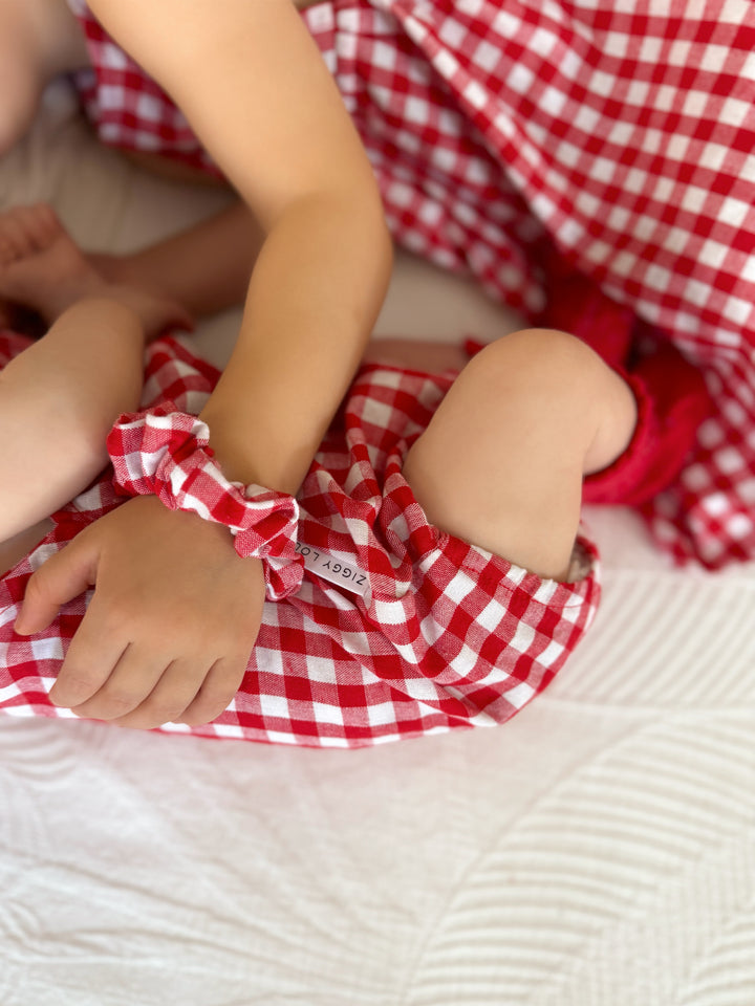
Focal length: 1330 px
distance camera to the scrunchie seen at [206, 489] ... 43.3 cm
